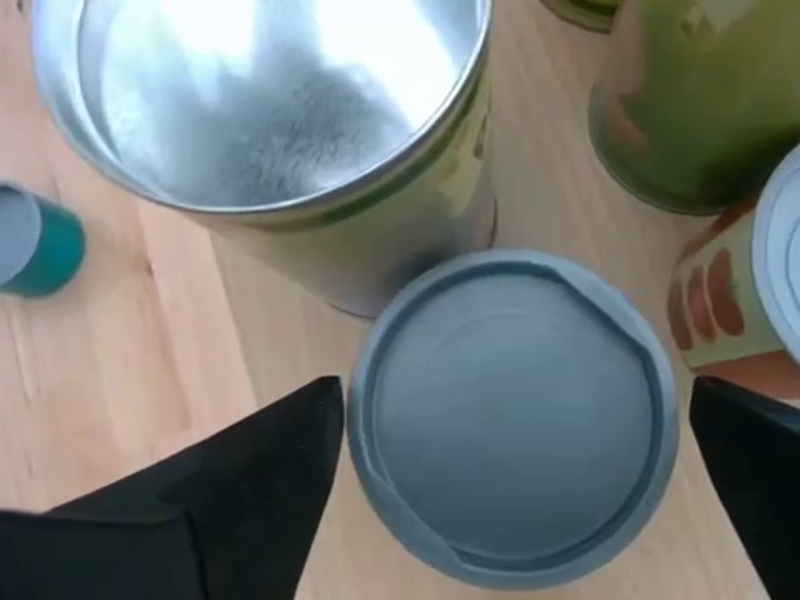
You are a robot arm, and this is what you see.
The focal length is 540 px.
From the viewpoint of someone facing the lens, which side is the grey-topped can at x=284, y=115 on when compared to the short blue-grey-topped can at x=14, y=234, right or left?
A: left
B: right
A
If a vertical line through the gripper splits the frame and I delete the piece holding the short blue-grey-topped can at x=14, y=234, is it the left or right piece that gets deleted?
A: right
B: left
B
